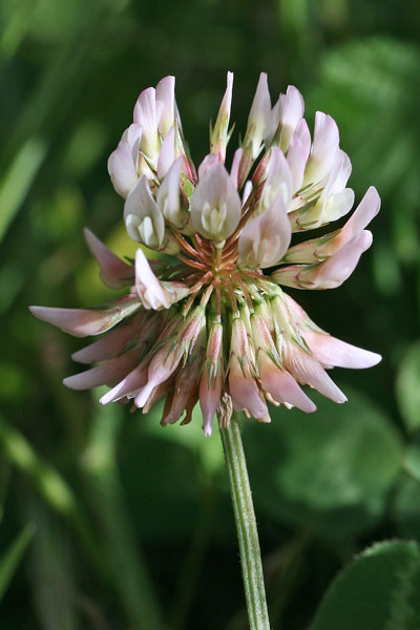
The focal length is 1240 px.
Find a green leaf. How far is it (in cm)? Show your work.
Location: (324, 465)
Opposite edges: (251, 471), (400, 459)
Span in pixels = sqrt((400 - 251)**2 + (471 - 459)**2) = 149 px
Actual span ~ 1.2 cm
Depth = focal length * actual span / span in pixels = 1240 * 1.2 / 149 = 10.0 cm
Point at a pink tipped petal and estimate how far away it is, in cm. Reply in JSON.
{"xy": [86, 317], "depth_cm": 7.4}
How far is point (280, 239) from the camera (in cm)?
7.0
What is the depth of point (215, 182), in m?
0.069
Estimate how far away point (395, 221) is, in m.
0.122
